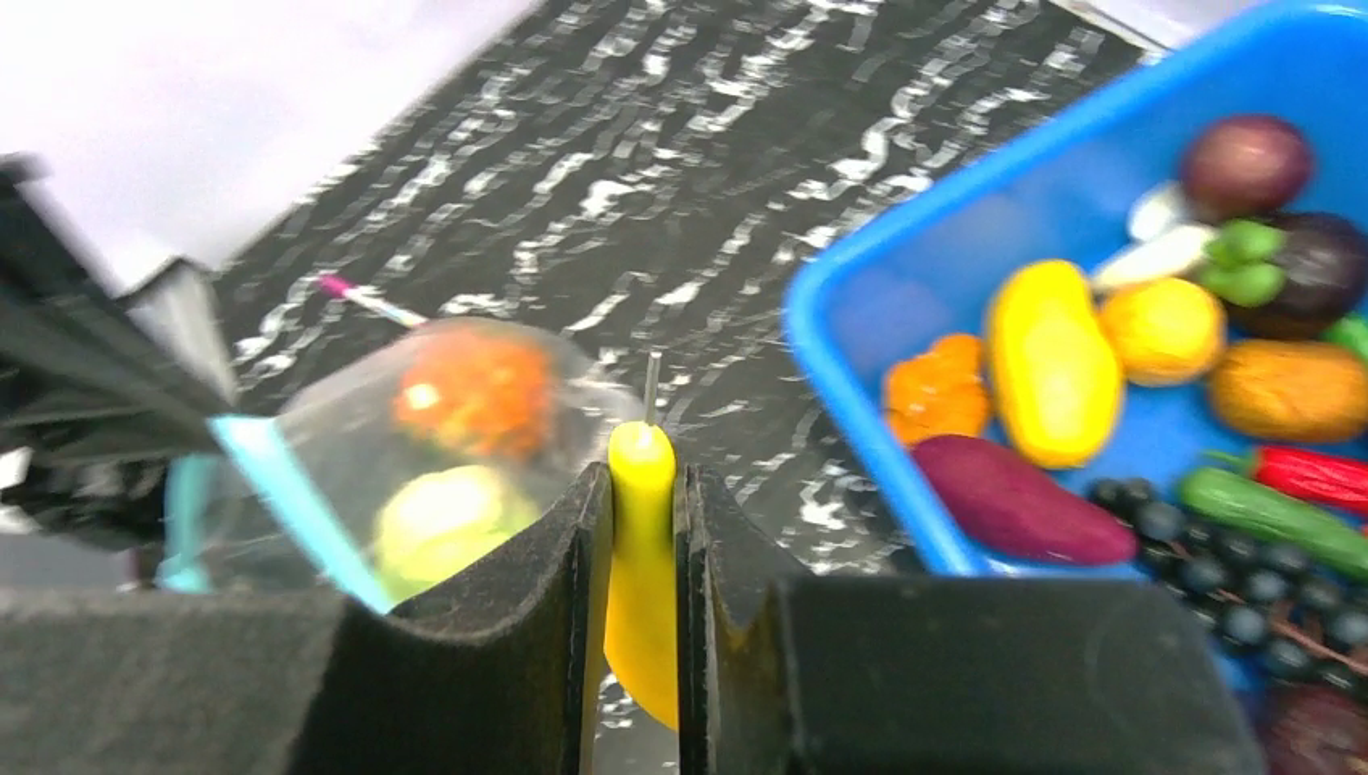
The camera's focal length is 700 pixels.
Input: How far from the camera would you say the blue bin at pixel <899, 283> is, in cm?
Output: approximately 37.3 centimeters
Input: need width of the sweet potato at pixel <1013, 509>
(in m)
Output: approximately 0.047 meters
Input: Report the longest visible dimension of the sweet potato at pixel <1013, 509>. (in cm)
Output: approximately 10.5 centimeters
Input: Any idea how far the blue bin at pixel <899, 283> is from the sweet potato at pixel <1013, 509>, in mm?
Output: approximately 130 millimeters
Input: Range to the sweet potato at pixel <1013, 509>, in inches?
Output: approximately 13.8 inches
